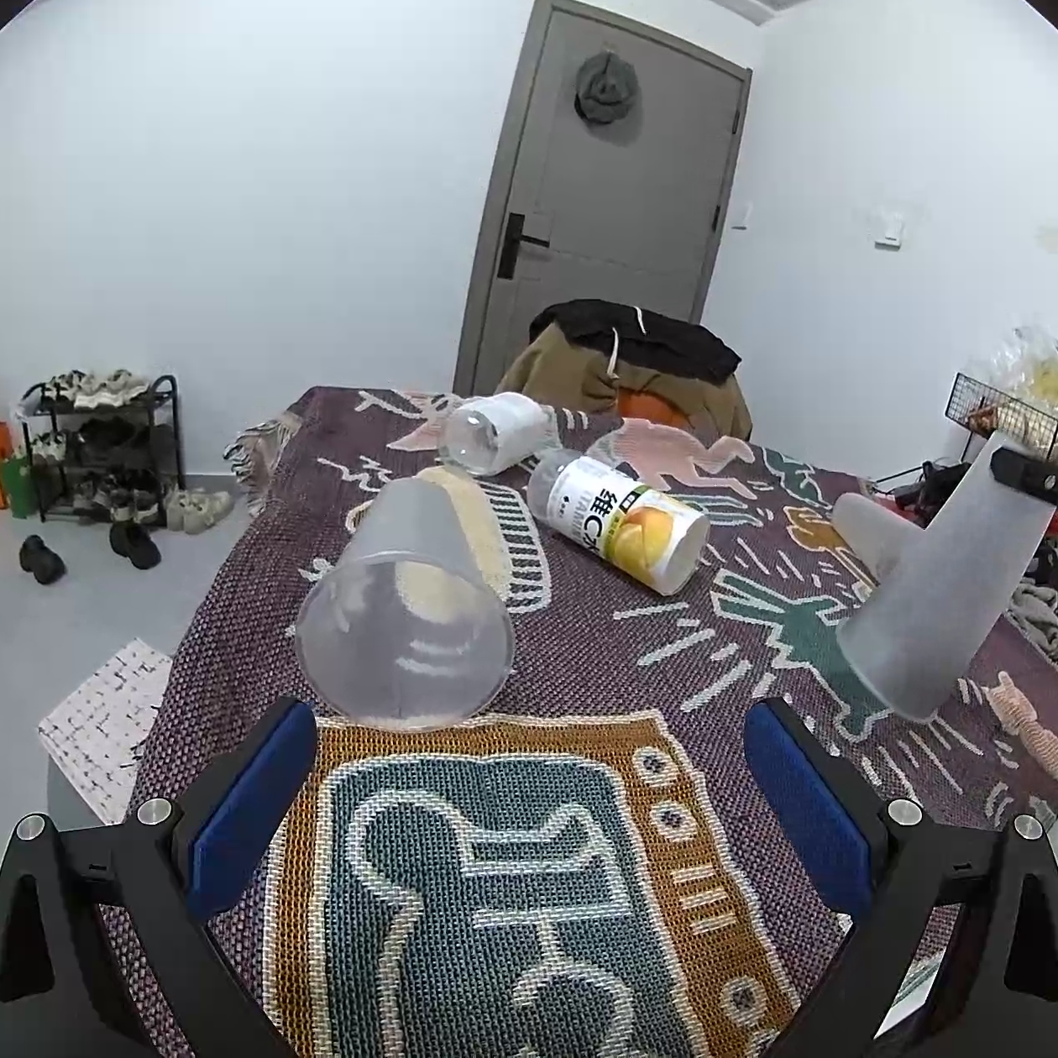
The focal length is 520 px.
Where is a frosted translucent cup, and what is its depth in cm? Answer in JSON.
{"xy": [403, 639], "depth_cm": 20.2}
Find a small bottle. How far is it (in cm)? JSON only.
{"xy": [631, 525], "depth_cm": 33.7}
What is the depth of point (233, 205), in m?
1.206
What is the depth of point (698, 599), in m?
0.360
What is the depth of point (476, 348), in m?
1.703
